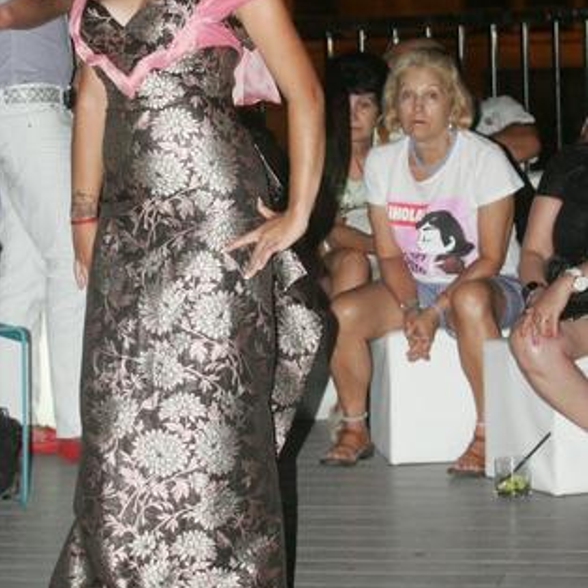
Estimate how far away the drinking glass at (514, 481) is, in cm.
603.5
